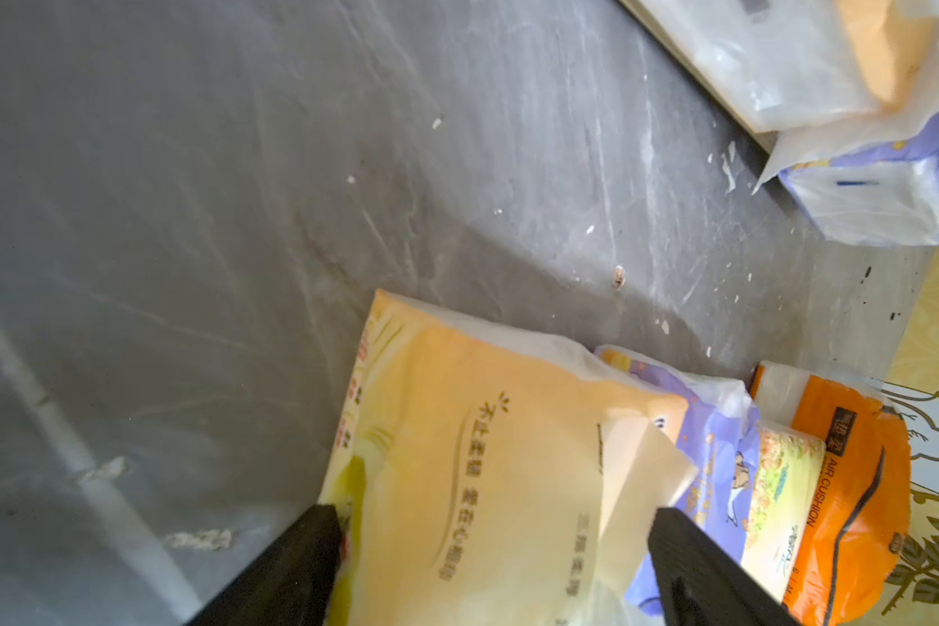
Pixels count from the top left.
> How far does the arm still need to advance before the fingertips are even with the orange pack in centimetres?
Approx. 8.9 centimeters.
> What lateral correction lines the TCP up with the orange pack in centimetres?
22.3 centimeters right.
